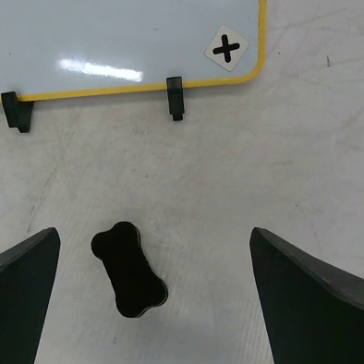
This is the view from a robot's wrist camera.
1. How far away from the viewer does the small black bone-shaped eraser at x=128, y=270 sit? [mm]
275
